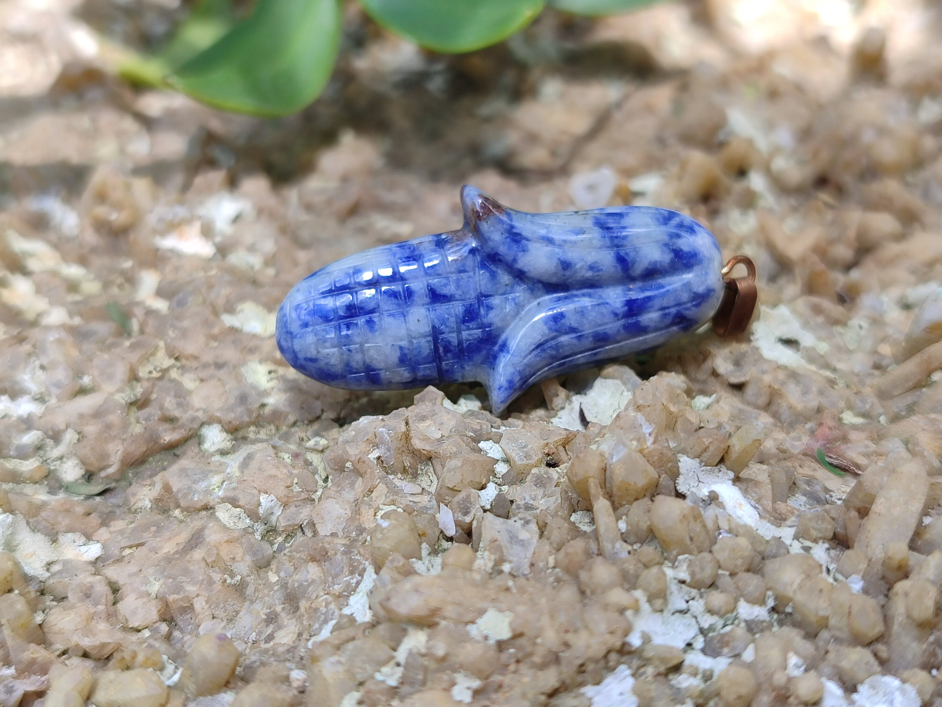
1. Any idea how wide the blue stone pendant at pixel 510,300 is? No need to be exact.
about 15 mm
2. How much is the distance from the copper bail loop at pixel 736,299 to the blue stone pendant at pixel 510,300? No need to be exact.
about 19 mm
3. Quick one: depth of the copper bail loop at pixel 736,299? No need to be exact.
about 98 mm
